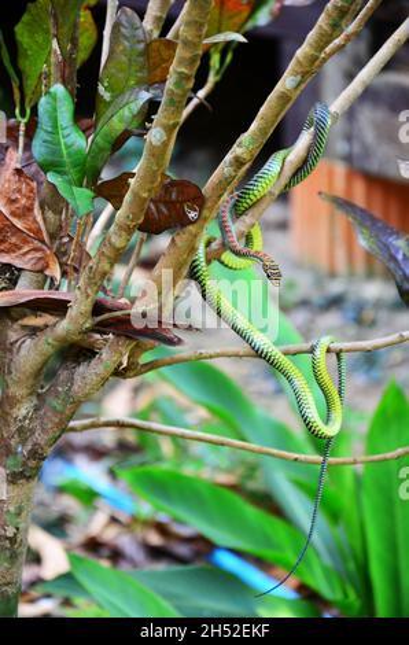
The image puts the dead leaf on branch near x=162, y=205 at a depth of one hundred seventeen centimetres.
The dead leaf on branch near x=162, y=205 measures four centimetres across.
